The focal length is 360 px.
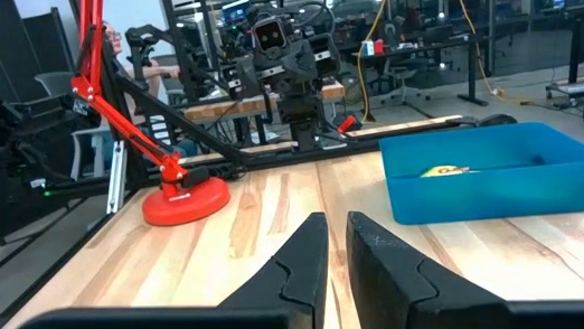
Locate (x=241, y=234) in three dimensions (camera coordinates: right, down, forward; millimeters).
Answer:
(-71, 98, 516)

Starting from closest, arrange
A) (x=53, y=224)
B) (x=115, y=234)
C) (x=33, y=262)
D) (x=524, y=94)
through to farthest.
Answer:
(x=115, y=234), (x=33, y=262), (x=53, y=224), (x=524, y=94)

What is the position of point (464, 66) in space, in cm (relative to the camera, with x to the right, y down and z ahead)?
(218.2, -123.5, 452.8)

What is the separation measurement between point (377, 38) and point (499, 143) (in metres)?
3.820

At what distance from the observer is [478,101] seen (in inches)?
159.52

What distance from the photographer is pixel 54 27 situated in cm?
312.6

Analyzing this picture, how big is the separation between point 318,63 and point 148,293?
401 millimetres

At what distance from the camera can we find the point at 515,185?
0.414 meters

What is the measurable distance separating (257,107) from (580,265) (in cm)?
149.7

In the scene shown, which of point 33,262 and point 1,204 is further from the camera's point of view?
point 1,204

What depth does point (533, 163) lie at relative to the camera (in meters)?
0.549

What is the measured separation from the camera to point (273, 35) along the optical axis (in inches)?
22.96

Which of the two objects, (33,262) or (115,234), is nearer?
(115,234)

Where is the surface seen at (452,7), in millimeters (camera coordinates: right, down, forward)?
(1812, -1772, 4059)

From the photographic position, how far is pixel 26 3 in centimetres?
290.5

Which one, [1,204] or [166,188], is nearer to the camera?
[166,188]

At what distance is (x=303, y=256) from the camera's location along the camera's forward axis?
0.076m

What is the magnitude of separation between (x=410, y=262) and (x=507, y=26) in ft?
16.767

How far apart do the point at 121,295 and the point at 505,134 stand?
1.924 feet

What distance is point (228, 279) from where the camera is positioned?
16.51 inches

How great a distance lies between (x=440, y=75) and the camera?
181.07 inches

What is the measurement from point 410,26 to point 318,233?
4533 mm

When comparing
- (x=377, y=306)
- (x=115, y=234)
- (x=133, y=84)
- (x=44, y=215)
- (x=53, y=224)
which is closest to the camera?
(x=377, y=306)
